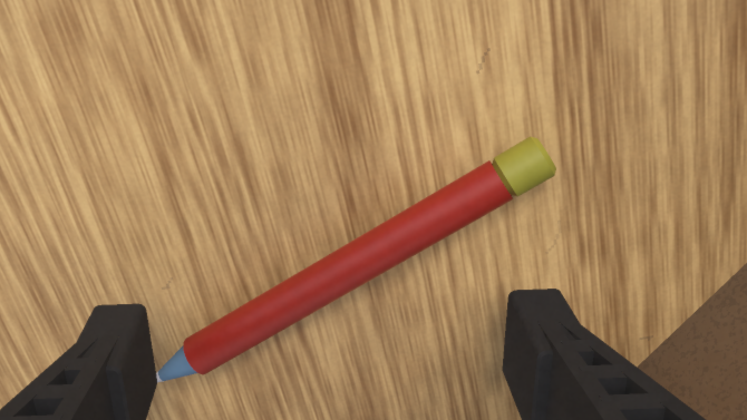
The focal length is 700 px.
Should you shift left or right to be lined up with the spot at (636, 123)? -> That's right.
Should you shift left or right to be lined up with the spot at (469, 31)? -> That's right.
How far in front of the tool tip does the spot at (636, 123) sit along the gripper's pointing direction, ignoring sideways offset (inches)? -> 0.5 in along the approach axis.
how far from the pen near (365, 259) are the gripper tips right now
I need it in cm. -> 1.8 cm in a straight line.
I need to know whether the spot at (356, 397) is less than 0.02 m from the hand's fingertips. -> no
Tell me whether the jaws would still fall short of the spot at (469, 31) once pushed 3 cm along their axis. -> no
